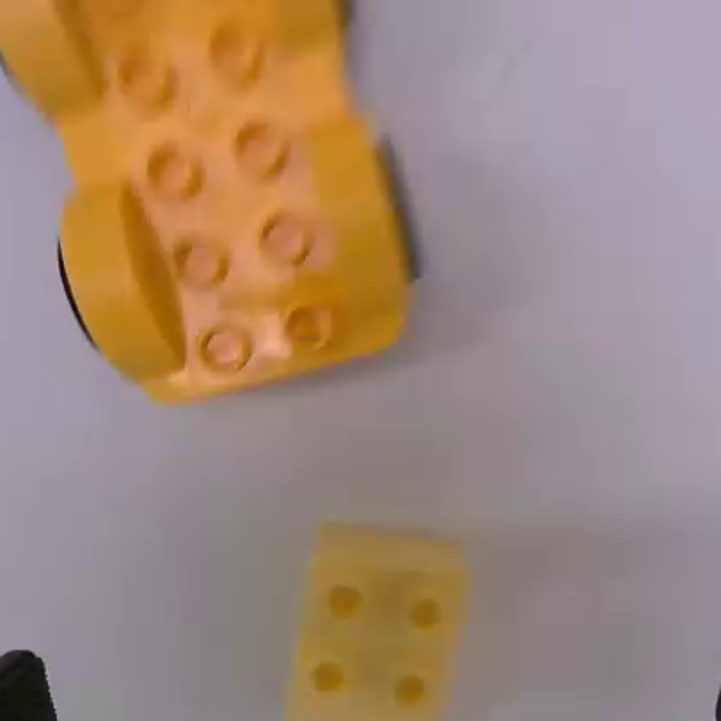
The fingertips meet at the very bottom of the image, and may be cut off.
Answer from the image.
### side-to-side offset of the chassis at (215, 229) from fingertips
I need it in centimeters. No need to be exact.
3 to the left

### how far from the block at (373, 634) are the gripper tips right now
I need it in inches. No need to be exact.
2

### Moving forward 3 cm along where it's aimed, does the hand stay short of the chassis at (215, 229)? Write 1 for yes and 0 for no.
1

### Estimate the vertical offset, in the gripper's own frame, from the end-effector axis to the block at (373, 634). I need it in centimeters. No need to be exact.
3 down

